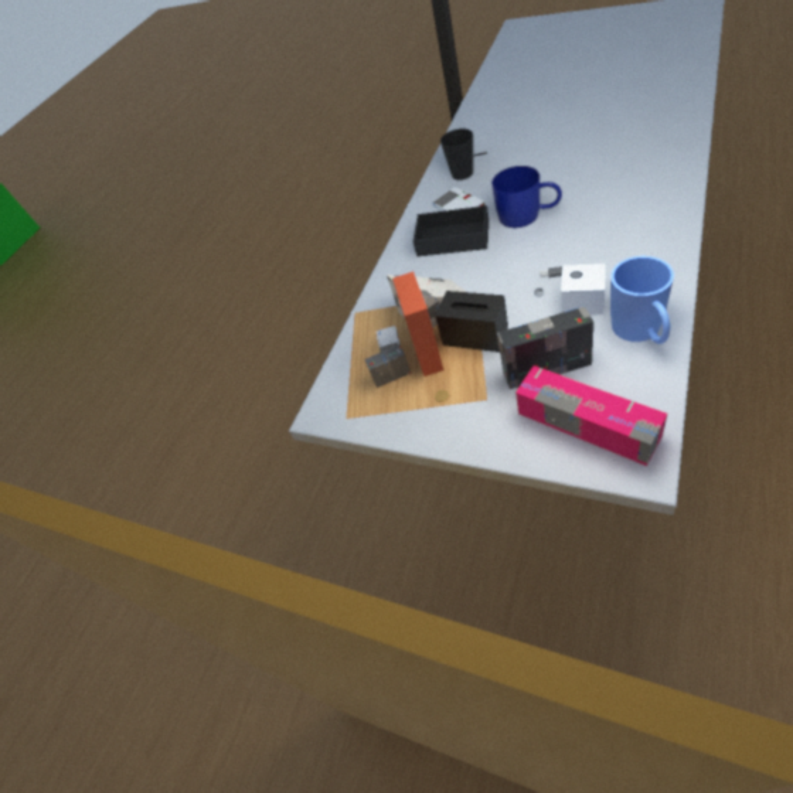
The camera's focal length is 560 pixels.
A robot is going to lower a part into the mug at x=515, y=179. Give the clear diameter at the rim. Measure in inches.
3.5
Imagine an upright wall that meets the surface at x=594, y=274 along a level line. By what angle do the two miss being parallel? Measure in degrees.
90
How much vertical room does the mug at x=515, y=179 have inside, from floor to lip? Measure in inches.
3.1
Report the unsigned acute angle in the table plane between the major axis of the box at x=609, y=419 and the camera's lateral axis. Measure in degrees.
36
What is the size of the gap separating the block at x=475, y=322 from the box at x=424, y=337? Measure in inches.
0.5
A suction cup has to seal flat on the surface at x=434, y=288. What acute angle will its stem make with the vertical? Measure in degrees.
38
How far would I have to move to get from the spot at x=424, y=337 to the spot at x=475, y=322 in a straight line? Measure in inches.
3.6
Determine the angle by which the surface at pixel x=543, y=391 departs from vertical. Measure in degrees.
90
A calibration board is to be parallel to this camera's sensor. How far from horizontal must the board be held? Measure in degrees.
40
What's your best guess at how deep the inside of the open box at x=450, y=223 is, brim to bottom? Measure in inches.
1.4
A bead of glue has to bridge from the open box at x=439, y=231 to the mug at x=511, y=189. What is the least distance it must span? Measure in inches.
0.6
